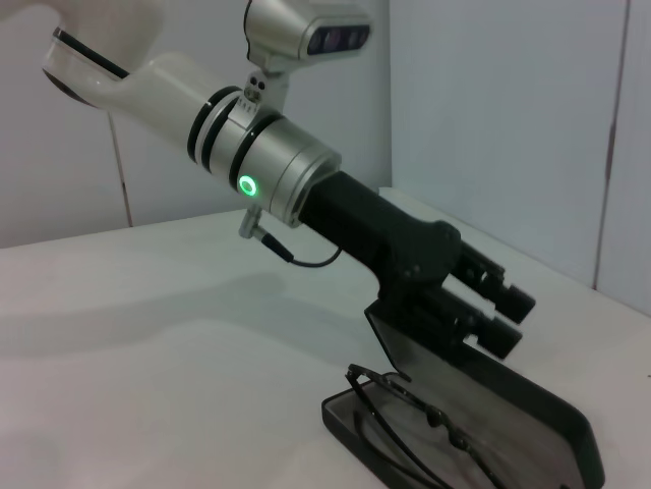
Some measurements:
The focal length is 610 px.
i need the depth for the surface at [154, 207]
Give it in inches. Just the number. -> 34.1
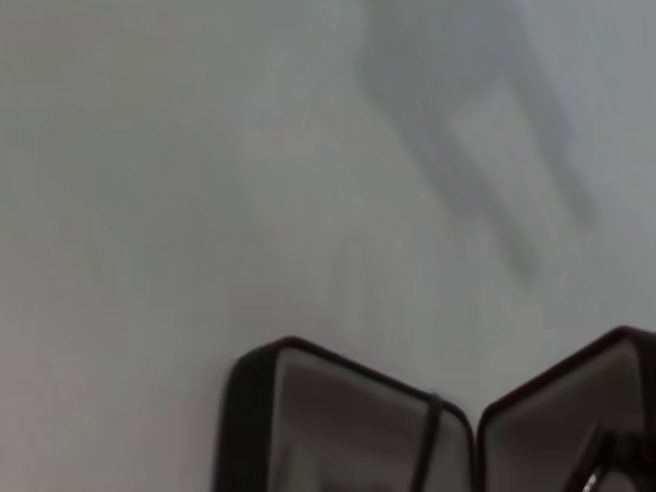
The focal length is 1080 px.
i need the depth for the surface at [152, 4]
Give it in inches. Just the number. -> 8.0
